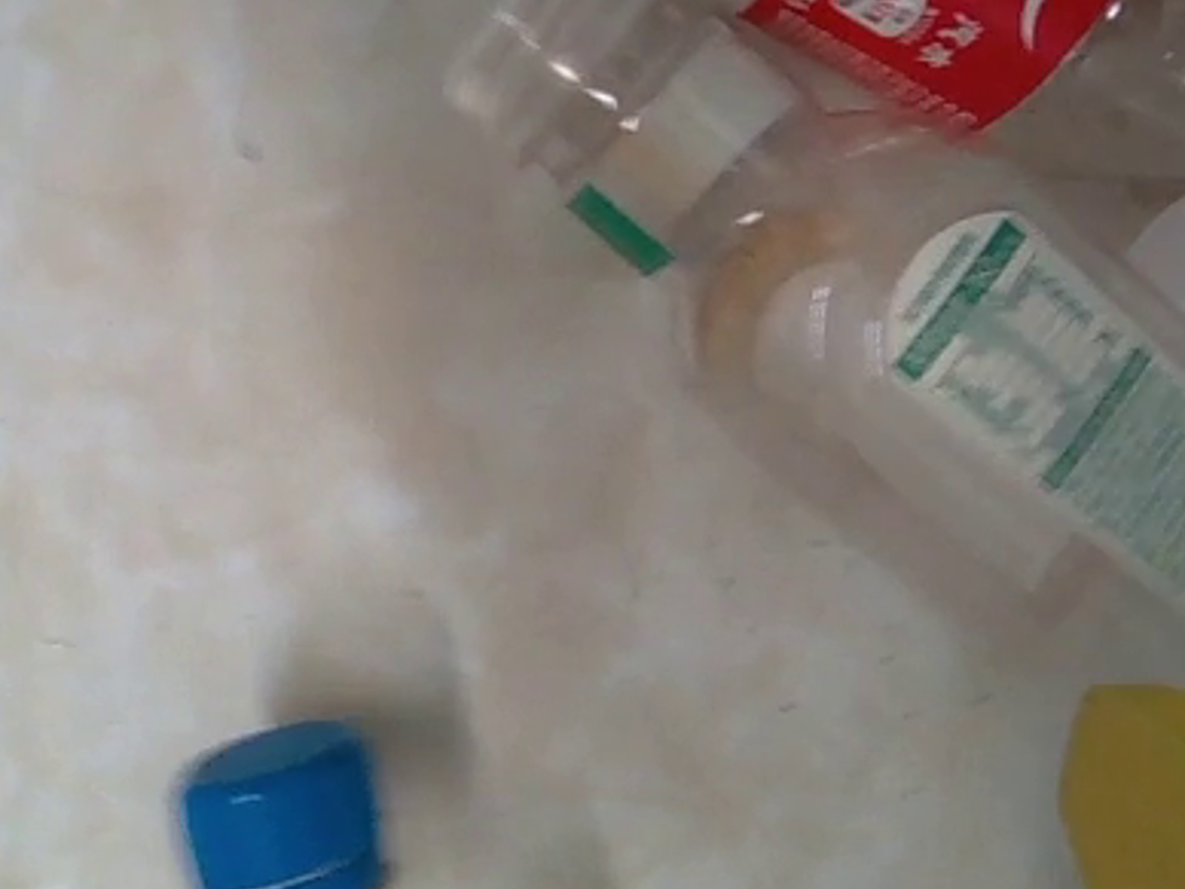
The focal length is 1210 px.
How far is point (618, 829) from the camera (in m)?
0.219
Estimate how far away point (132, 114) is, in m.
0.216
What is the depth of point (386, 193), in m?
0.222
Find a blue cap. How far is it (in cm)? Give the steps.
Position in the image: (279, 835)
Edge pixels: (193, 852), (378, 813)
Apparent size = √((378 - 193)² + (852 - 813)²) = 189 px
True size ≈ 2.7 cm
Distance = focal length · true size / apparent size = 1210 · 2.7 / 189 = 17.3 cm
